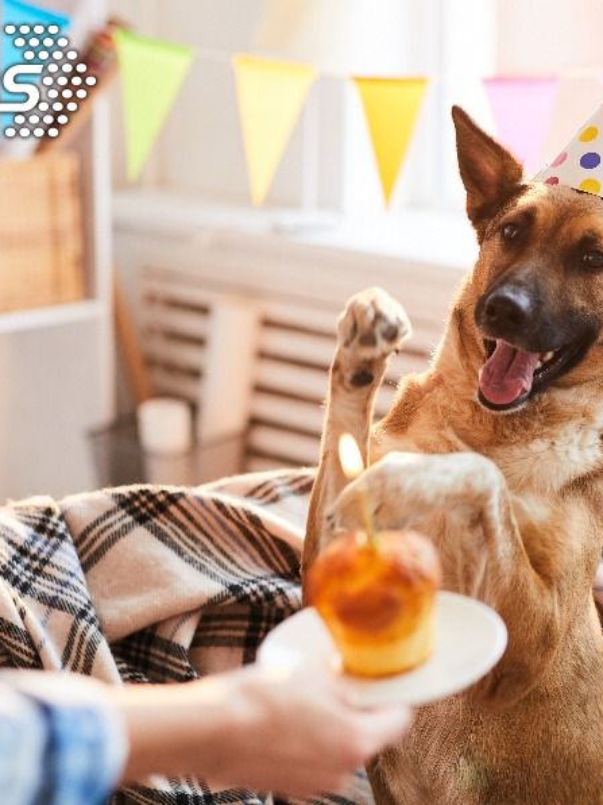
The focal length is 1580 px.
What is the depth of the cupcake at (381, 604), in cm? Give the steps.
Endpoints: (375, 532), (375, 679)
Real size ≈ 9.0 cm
Size in the image = 679 - 532 = 147 px
Depth = focal length × real size / size in the image = 1580 × 9.0 / 147 = 96.7 cm
